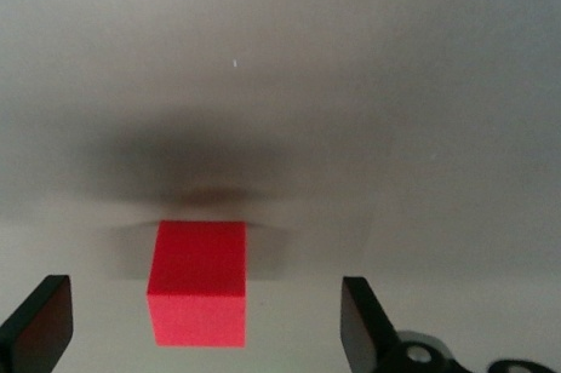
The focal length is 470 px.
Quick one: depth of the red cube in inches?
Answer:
Roughly 6.8 inches from the viewpoint.
